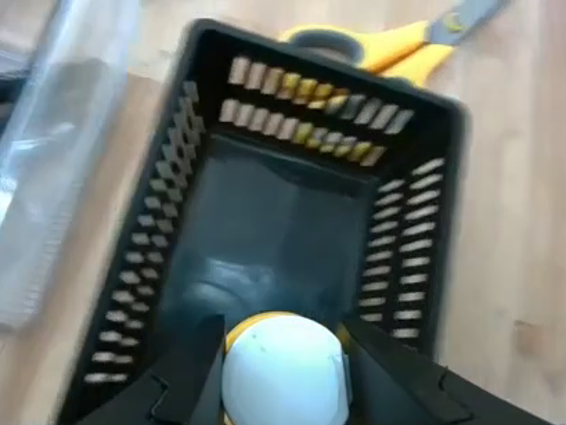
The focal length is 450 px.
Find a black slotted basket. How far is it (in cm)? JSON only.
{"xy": [291, 212], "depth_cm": 20.9}
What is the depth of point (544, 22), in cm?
26.2
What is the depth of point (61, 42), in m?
0.214
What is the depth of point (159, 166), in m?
0.158
